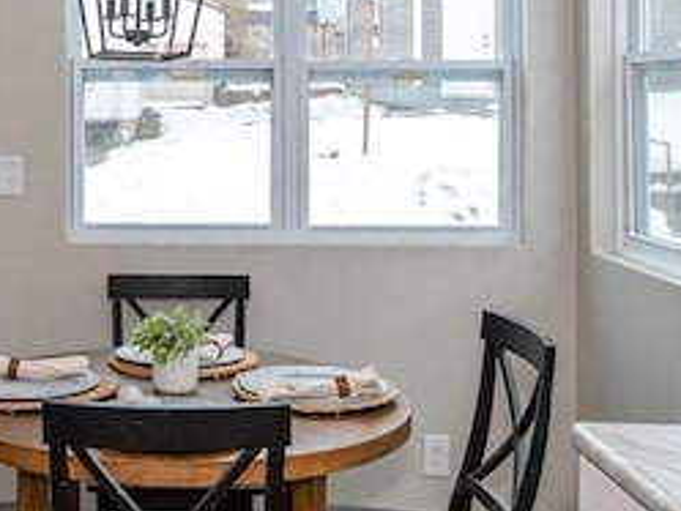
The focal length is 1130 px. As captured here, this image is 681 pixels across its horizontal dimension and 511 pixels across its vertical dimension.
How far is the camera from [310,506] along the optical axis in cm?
237

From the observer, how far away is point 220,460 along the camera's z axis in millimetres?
2154

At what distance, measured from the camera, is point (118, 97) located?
3.59 m

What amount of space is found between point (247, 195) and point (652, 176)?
1210 mm

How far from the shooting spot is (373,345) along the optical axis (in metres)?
3.68

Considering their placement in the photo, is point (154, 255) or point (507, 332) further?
point (154, 255)

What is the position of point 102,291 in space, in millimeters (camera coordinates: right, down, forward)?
(-748, 115, 3528)

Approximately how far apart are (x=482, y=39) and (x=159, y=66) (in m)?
1.05

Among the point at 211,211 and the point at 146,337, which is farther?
the point at 211,211

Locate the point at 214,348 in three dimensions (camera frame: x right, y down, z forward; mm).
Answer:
(-322, 235, 2896)

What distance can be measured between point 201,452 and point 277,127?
6.02 feet

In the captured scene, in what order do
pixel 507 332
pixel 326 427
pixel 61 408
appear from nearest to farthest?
pixel 61 408 → pixel 326 427 → pixel 507 332

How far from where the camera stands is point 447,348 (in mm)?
3726

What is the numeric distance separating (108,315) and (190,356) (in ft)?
3.40

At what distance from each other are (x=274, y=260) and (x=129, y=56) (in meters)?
1.34

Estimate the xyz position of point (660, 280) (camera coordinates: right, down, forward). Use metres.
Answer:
(0.82, 0.05, 3.19)

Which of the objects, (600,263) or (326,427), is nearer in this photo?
(326,427)

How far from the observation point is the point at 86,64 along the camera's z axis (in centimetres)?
354

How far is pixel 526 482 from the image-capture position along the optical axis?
2.63 meters

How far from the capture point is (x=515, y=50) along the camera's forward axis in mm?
3731

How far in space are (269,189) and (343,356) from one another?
1.89 ft

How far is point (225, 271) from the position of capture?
11.8 feet

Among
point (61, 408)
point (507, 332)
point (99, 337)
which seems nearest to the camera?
point (61, 408)
